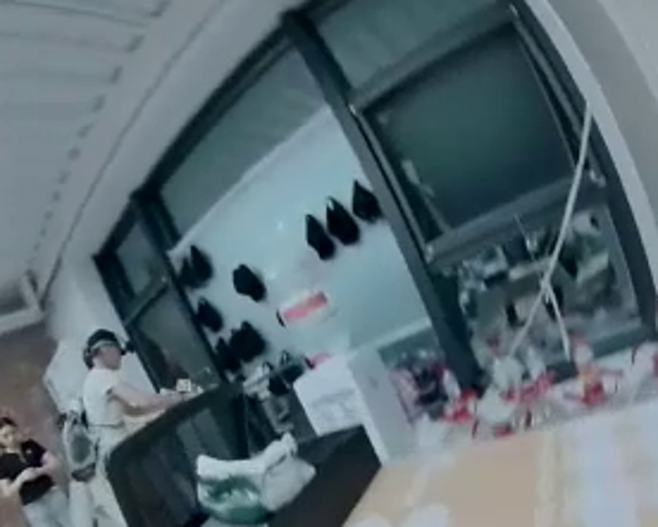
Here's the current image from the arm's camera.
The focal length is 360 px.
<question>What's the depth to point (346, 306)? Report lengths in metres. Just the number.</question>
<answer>2.49</answer>
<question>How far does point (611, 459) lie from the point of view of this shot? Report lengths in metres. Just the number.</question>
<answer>0.31</answer>
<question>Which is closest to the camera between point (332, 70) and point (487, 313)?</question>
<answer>point (487, 313)</answer>
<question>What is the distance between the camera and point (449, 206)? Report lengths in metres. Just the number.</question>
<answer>2.20</answer>
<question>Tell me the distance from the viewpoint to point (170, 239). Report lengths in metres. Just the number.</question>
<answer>3.48</answer>
